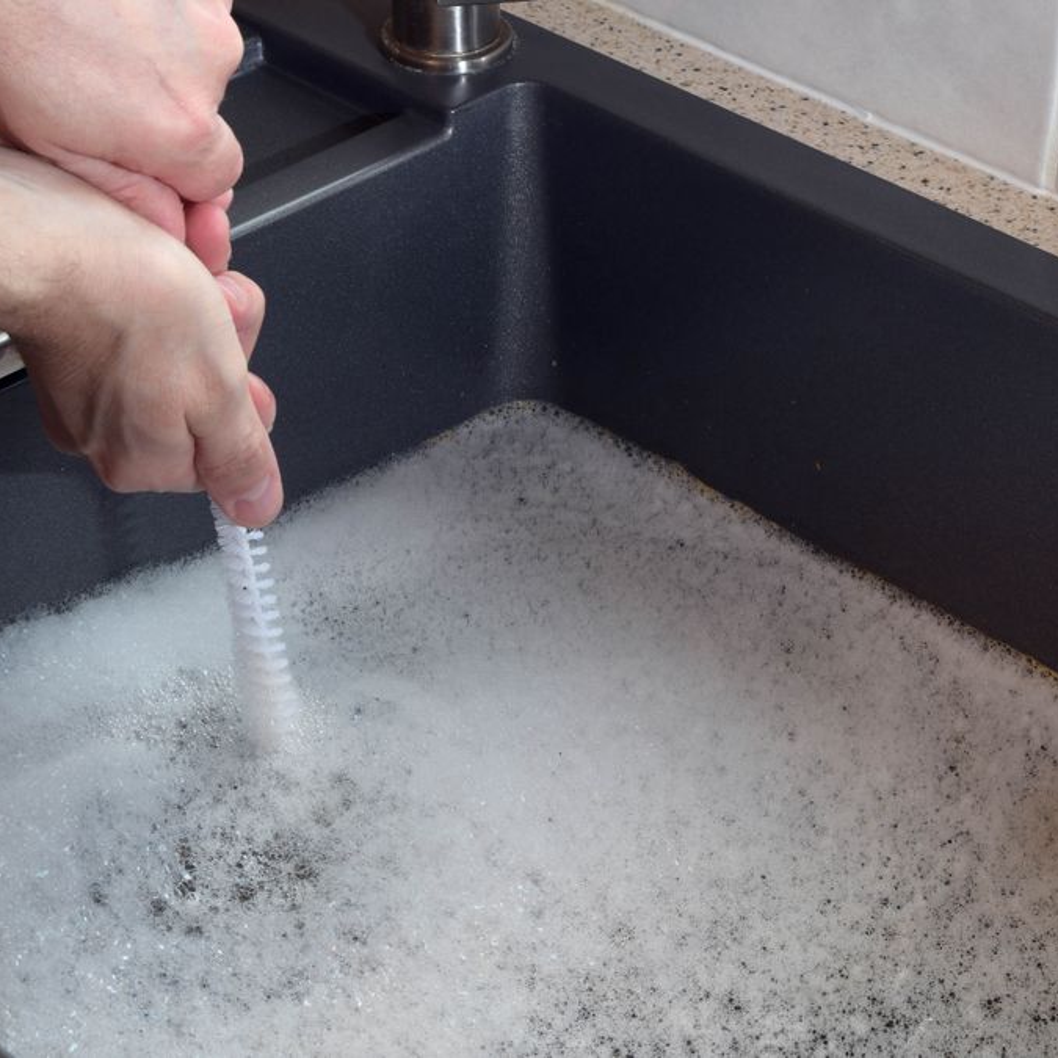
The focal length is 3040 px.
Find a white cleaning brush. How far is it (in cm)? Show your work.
Location: (256, 635)
Edges: (218, 507), (278, 748)
Apparent size = √((278 − 218)² + (748 − 507)²) = 248 px
Real size ≈ 8.1 cm
Depth = focal length × real size ÷ apparent size = 3040 × 8.1 ÷ 248 = 99.3 cm
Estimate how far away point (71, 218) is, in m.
0.821
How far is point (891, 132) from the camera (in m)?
1.090
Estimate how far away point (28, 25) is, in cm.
81.0
